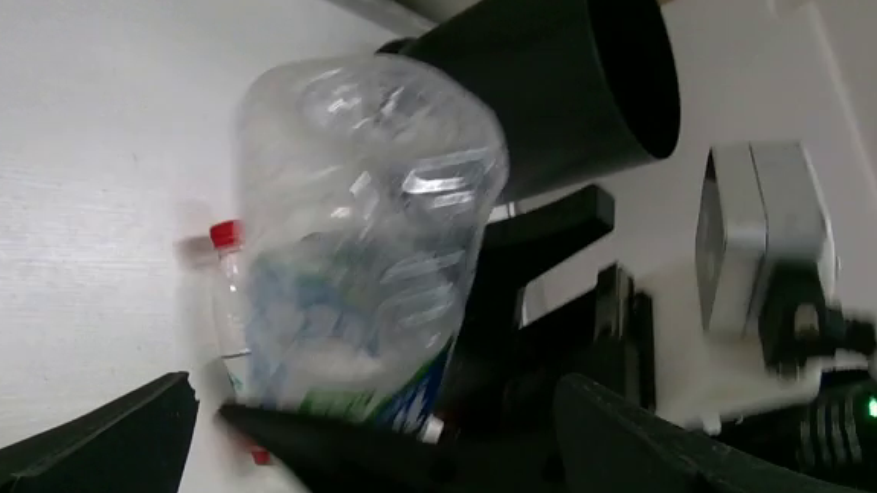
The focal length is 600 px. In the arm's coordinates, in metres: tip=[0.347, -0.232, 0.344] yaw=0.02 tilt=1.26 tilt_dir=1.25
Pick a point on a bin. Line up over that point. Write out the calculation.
Bin: at (560, 67)
Where the gripper would land: (10, 429)
Gap right in the image ≈ 0.312 m
Gap up in the image ≈ 0.300 m
Image right, in the arm's axes = (cos(yaw), sin(yaw)) = (cos(0.02), sin(0.02)) = (1.000, 0.020)
Image up, in the arm's axes = (-sin(yaw), cos(yaw)) = (-0.020, 1.000)
Move = gap right × image right + gap up × image up = 0.312 × (1.000, 0.020) + 0.300 × (-0.020, 1.000) = (0.306, 0.306) m
New position = tip + move = (0.347, -0.232) + (0.306, 0.306) = (0.653, 0.074) m
Distance to move = √(0.306² + 0.306²) = 0.433 m
Already lined up (within 0.02 m)? 0.433 ≥ 0.02, so no
